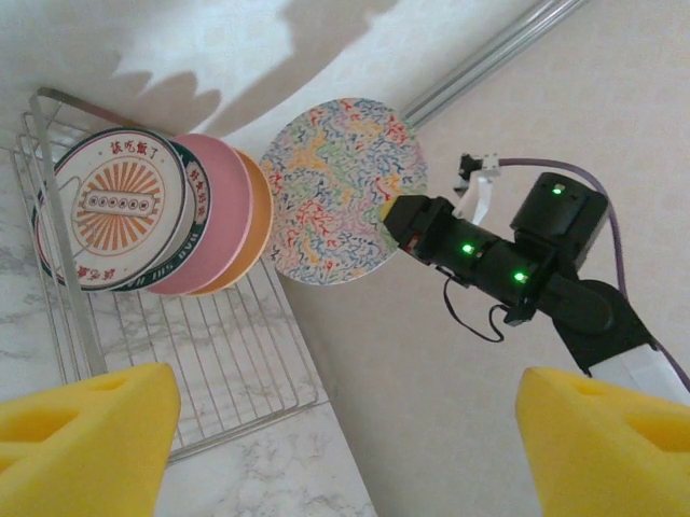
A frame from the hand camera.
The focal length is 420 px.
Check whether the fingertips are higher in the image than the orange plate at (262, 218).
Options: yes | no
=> no
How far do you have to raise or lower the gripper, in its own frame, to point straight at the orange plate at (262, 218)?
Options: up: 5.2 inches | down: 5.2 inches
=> down: 5.2 inches
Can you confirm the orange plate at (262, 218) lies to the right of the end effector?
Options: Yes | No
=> No
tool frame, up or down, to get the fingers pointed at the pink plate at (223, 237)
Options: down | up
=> down
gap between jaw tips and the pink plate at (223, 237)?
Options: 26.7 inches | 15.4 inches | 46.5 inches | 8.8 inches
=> 15.4 inches
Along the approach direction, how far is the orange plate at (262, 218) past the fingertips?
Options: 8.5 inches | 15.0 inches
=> 15.0 inches
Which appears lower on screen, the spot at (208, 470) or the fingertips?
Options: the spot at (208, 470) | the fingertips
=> the spot at (208, 470)
